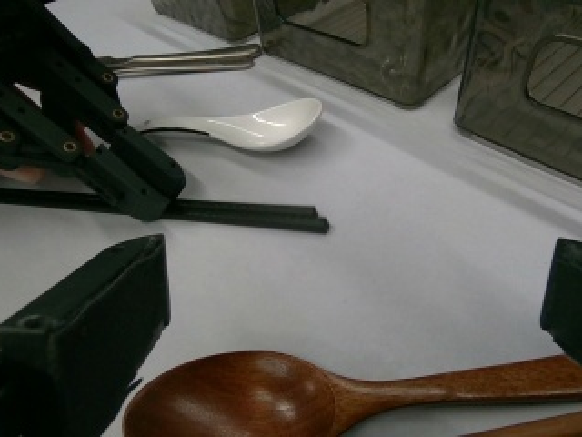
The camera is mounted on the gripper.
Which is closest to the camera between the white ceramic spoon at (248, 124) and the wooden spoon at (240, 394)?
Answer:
wooden spoon
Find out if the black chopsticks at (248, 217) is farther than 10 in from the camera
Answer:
no
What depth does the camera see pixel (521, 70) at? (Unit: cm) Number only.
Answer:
16.8
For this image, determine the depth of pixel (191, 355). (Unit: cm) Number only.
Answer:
15.4
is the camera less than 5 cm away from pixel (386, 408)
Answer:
no
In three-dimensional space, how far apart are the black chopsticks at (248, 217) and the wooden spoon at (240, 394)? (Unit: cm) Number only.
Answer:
8.8
